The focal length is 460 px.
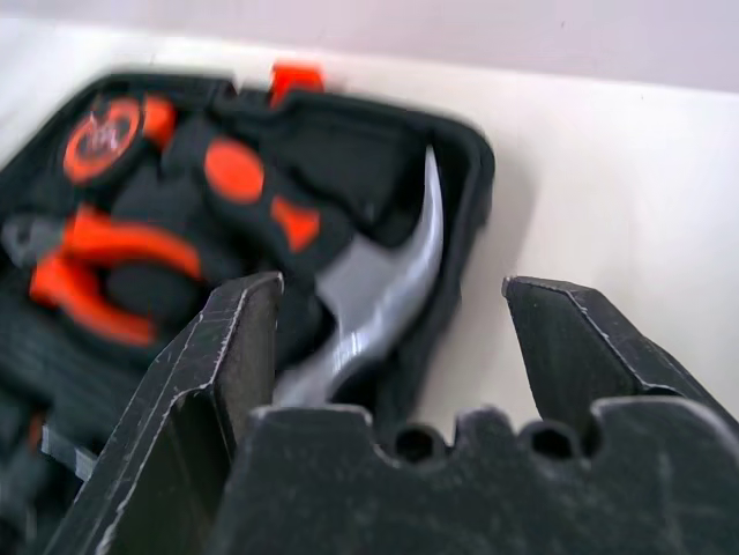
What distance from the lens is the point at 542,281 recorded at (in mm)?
92

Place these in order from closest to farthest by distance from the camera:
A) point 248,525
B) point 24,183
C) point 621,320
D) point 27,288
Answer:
point 248,525 → point 621,320 → point 27,288 → point 24,183

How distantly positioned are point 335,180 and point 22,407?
0.150 m

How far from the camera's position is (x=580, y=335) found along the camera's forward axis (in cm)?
7.3

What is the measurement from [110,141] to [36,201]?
0.165ft

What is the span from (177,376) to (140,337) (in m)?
0.129

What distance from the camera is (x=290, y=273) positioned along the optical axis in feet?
0.548

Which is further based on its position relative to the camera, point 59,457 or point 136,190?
point 136,190

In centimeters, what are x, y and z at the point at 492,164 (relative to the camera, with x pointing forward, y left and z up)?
(16.4, -4.5, 3.9)

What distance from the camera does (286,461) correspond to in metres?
0.051

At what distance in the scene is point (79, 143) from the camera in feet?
0.762

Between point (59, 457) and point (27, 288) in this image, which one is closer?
point (59, 457)

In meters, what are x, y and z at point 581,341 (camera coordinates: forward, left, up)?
(0.072, -0.034, -0.011)

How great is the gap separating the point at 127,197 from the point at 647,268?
212 mm

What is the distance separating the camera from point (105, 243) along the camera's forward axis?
193 mm

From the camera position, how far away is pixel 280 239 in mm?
170

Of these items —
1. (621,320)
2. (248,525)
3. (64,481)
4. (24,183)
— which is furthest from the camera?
(24,183)

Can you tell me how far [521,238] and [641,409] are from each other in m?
0.123

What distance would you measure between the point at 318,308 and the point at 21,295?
141 millimetres

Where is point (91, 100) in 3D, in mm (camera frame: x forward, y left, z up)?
(250, 151, 96)

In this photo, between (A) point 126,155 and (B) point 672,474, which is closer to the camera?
(B) point 672,474

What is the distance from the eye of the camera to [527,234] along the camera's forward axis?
0.566 feet

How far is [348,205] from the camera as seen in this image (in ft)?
0.564
